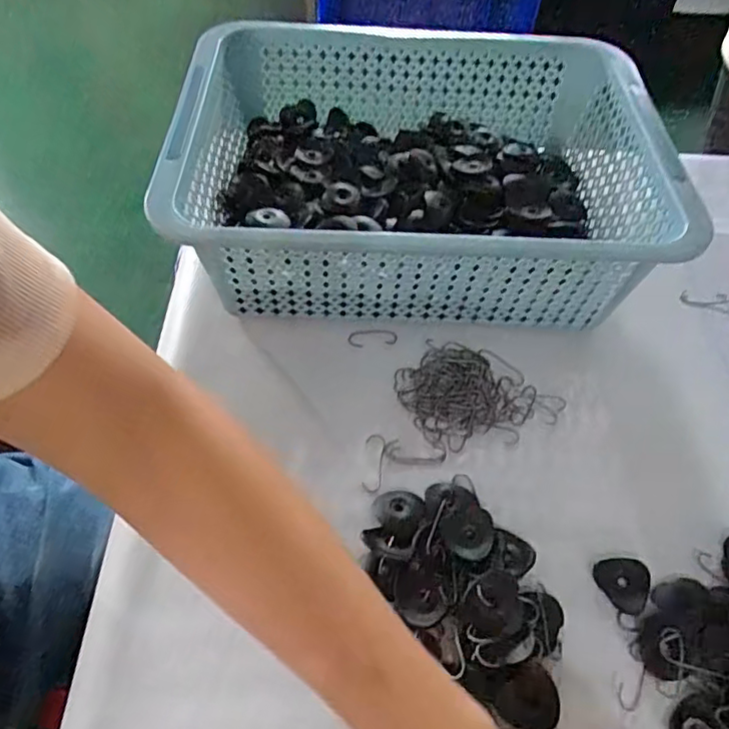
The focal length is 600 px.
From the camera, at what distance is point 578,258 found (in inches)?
16.32

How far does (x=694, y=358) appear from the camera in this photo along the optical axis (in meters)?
0.50

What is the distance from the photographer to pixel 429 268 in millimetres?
432

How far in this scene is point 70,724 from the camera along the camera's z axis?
1.087 feet

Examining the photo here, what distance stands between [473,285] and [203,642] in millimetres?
303

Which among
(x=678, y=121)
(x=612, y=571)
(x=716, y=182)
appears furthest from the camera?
(x=678, y=121)

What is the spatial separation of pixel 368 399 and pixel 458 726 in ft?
0.80

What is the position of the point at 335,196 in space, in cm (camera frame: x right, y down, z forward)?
(-2.5, -14.6, 51.9)

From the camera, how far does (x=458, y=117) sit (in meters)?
0.63

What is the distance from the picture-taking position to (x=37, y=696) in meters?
0.40

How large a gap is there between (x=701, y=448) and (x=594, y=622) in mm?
168

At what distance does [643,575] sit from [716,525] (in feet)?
0.24

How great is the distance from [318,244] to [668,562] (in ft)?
1.03

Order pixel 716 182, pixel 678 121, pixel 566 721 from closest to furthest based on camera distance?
1. pixel 566 721
2. pixel 716 182
3. pixel 678 121

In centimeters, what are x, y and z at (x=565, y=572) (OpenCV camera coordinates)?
(13.0, 13.5, 38.9)

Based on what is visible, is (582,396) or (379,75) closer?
(582,396)

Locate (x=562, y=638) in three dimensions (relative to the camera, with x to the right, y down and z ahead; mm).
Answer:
(120, 166, 365)

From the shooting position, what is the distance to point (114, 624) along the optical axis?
0.36 m

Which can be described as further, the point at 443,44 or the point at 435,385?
the point at 443,44

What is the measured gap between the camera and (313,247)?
1.334 ft

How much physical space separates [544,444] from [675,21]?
7.281 feet

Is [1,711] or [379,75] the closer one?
[1,711]

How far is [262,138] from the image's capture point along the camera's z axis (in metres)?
0.60
